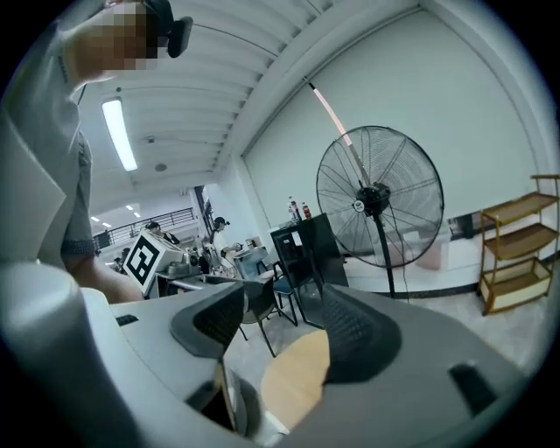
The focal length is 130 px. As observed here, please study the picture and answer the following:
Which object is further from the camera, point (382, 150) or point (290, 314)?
point (290, 314)

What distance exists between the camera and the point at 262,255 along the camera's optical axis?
2.144 metres

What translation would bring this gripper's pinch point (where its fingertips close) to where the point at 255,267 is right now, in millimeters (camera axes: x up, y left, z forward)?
(-700, 402, 1900)

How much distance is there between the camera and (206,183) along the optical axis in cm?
286.0

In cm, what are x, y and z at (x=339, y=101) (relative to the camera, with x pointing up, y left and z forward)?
(115.5, -56.0, 97.0)

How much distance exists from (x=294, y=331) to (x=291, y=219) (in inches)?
44.69

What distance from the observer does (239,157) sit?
230.8cm

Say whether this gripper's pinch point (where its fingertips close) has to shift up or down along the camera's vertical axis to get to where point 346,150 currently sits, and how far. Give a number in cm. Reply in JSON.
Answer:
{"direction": "up", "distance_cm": 43.0}

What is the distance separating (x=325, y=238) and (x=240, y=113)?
2.098 metres

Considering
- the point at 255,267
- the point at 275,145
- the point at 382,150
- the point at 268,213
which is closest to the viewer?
the point at 382,150

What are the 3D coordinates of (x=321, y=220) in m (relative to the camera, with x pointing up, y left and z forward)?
(-0.008, -0.324, 1.048)

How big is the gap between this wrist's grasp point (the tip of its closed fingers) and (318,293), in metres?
1.037

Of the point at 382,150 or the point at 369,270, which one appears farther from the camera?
the point at 369,270

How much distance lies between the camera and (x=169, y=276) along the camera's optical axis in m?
0.139

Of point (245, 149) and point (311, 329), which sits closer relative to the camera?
point (311, 329)

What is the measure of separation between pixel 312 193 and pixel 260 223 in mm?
1112

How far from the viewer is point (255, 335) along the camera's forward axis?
1168mm

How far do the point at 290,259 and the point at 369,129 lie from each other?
1.006 meters

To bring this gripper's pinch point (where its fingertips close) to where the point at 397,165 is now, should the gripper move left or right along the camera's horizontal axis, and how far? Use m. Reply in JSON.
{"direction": "right", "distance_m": 0.496}

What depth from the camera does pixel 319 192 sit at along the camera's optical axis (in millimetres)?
889

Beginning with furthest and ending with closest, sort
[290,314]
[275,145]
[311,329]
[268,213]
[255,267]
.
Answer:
[268,213]
[255,267]
[275,145]
[290,314]
[311,329]

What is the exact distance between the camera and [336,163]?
717 millimetres

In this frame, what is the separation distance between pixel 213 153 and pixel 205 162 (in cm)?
32.7

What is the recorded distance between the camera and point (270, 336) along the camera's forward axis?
43.64 inches

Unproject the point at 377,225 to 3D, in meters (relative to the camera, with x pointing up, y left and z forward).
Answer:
(-0.032, -0.565, 0.679)

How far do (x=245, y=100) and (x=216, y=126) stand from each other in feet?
2.046

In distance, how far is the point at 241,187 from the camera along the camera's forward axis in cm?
226.3
